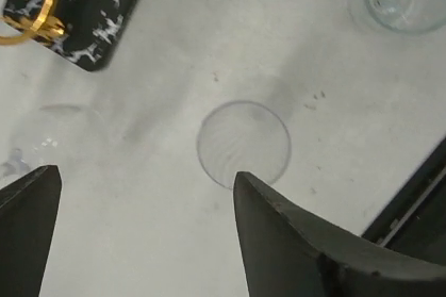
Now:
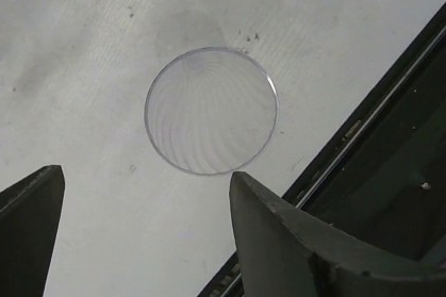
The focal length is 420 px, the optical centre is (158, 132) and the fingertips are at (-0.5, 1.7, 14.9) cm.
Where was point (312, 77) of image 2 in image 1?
[378, 128]
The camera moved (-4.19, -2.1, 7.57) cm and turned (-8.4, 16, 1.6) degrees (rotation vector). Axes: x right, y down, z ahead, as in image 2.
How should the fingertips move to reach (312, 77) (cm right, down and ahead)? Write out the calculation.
Same point in image 1: (378, 128)
Lens distortion: small
Corrected for the turn = (378, 128) rotated by (8.4, -16, -1.6) degrees = (245, 65)
Shift in x = 245 − 312 = -67 px
Pixels from centre = 245 − 158 = 87 px
Depth = (focal length × move right − pixels from centre × move ahead) ÷ shift = (420 × (-4.19) − 87 × 7.57) ÷ (-67) = (-1759.8 − 658.59) ÷ (-67) = -2418.39 ÷ (-67) = 36.1 cm
Right of the camera = (x − centre x) × depth ÷ focal length = (312 − 158) × 36.1 ÷ 420 = 13.2 cm
Down from the camera = (y − centre y) × depth ÷ focal length = (77 − 132) × 36.1 ÷ 420 = -4.7 cm
From the fingertips = (right, down, depth) − fingertips = (13.2, -4.7, 36.1) − (-0.5, 1.7, 14.9) = (13.7, -6.4, 21.2) cm
If I closed now, would that point be between the fingertips? no
